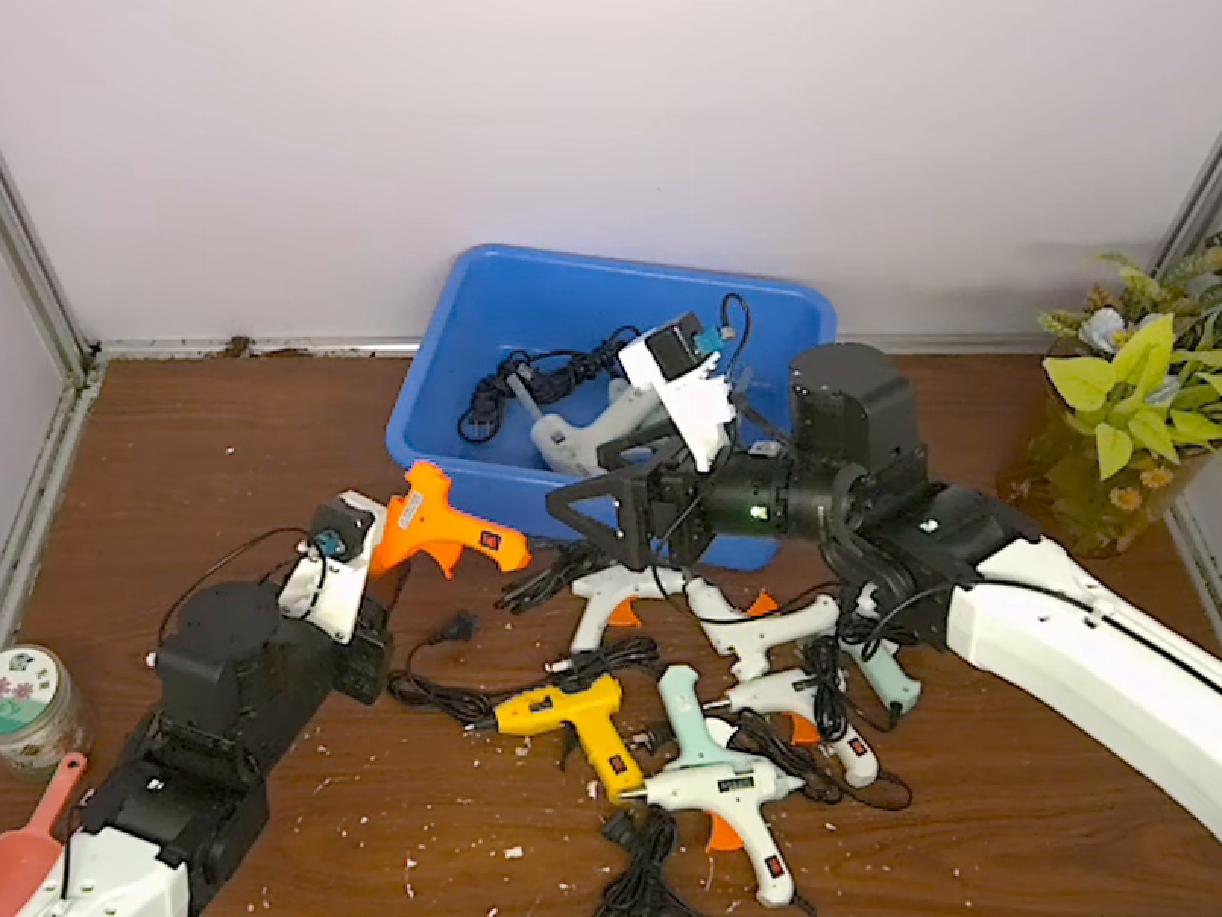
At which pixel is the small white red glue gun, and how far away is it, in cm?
(793, 696), 94.1 cm
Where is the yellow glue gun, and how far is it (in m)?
(591, 705), 0.942 m
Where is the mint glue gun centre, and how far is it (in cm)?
(696, 743), 91.3 cm
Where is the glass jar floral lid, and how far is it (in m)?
(20, 702), 0.881 m
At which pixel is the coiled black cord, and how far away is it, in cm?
(645, 832), 87.0 cm
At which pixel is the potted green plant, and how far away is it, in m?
(1177, 371), 0.955 m
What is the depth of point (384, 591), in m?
0.772
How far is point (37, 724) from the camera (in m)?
0.875
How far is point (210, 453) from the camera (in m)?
1.168
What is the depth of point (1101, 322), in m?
0.915
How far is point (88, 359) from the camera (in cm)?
127.4
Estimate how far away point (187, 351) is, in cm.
129.0
